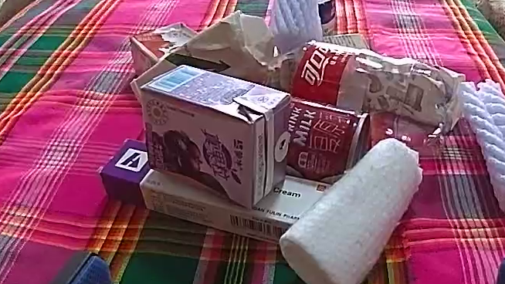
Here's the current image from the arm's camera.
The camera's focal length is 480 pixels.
If the camera rolled a half turn around its lens axis, which side of the image would the white foam roll be on, right or left?
1) right
2) left
Answer:
2) left
Which side of the crushed plastic bottle at pixel (374,79) do I nudge, left or right, so it ends up farther from the middle of the image?
1) right
2) left
Answer:
2) left
